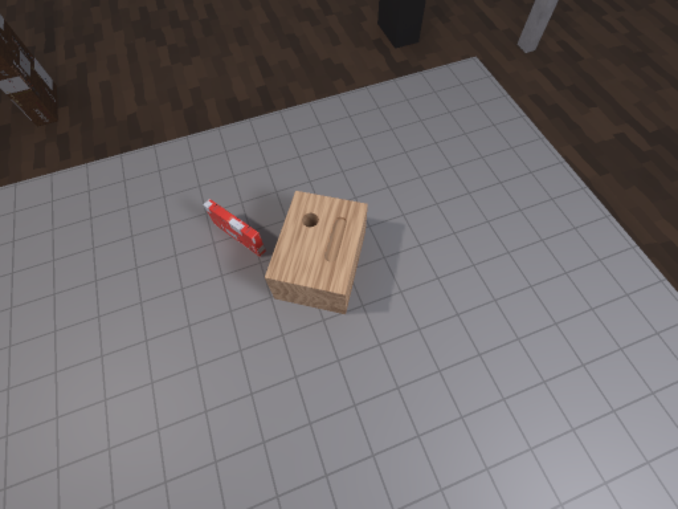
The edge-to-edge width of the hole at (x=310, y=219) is 20 mm.
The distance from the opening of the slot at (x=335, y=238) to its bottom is 5 mm.
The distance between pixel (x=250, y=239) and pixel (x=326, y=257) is 103 mm.
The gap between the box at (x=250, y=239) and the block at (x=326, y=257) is 32 mm.
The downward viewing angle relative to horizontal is 62 degrees.
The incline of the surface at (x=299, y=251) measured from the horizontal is 0 degrees.
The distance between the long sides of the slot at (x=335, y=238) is 15 mm.
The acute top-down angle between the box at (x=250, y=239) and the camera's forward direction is 51 degrees.
